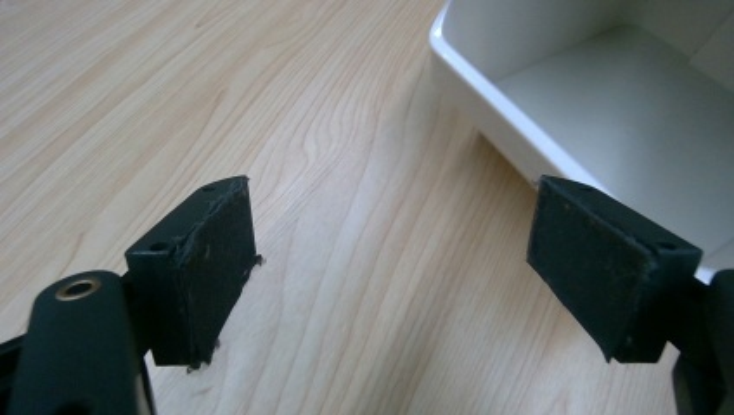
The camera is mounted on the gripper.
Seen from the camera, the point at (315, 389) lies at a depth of 0.151 m.
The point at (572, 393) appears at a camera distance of 0.145 m.
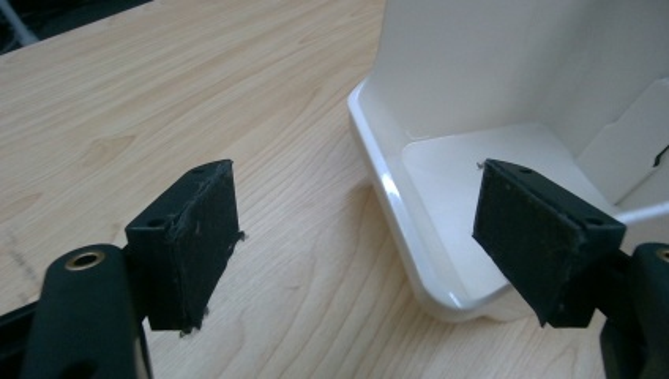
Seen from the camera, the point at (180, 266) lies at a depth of 0.072 m.
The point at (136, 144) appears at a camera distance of 0.245 m.
